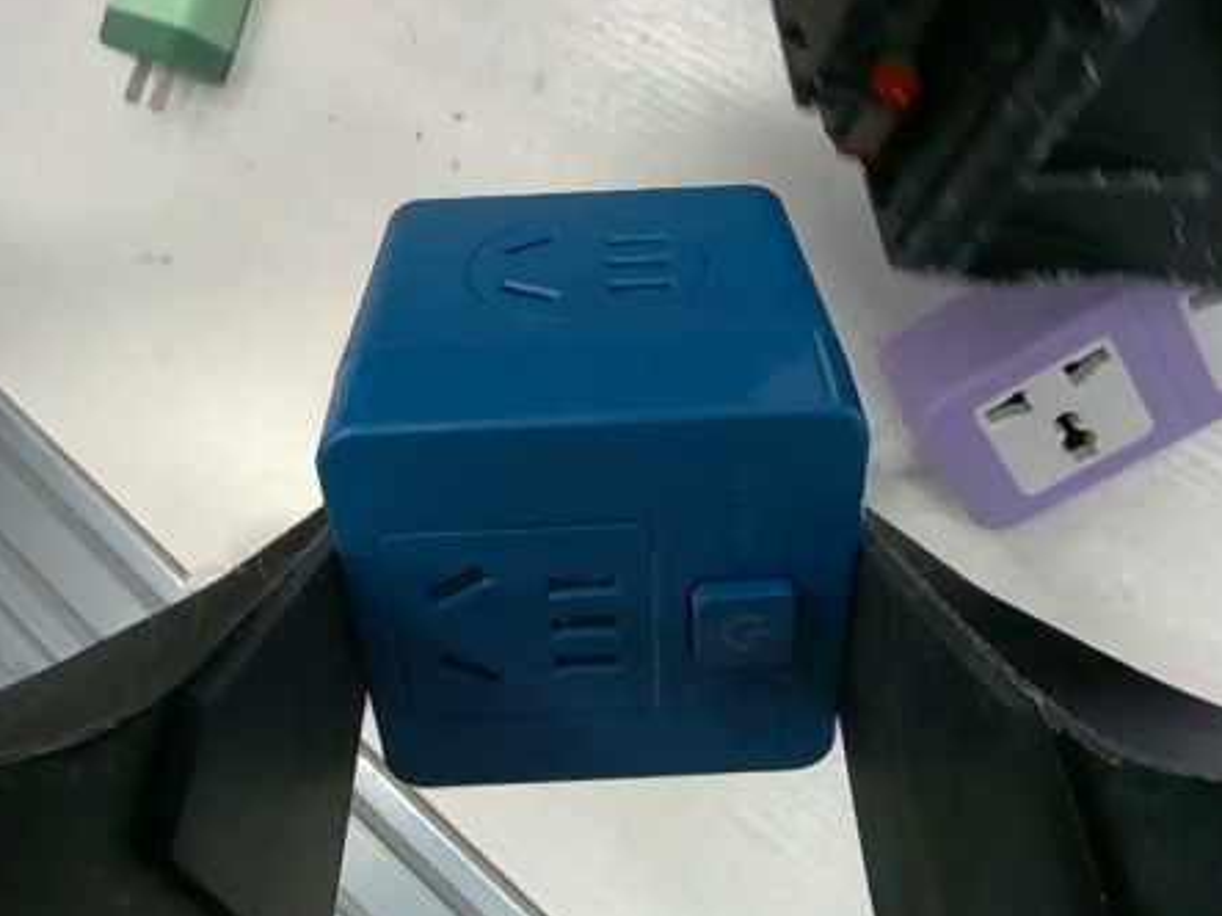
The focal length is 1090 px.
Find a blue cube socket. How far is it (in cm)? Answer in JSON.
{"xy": [597, 451], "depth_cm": 11.3}
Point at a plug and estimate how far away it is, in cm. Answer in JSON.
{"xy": [180, 4], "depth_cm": 36.8}
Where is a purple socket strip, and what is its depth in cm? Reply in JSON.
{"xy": [1038, 390], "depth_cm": 25.3}
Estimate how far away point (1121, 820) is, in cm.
6.2
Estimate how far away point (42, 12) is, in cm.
42.8
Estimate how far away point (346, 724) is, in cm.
12.5
